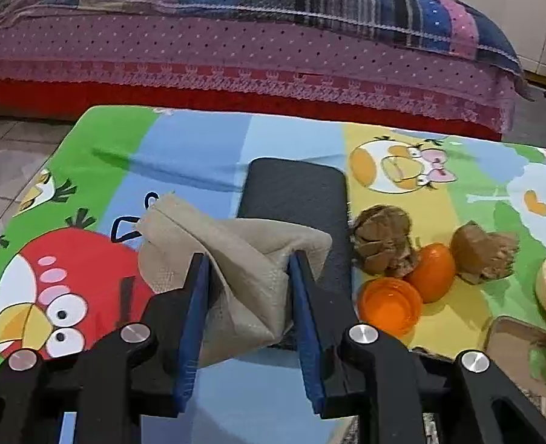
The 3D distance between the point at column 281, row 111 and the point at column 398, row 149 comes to 74.1cm.
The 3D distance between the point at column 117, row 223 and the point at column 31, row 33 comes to 106.7cm.
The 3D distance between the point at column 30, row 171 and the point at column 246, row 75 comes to 74.6cm.
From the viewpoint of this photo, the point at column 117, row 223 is 25.8cm away.
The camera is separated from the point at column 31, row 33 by 88.4cm.
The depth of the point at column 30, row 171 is 100.4cm.
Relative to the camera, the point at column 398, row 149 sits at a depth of 33.8cm.
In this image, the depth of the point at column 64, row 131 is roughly 115.9cm.
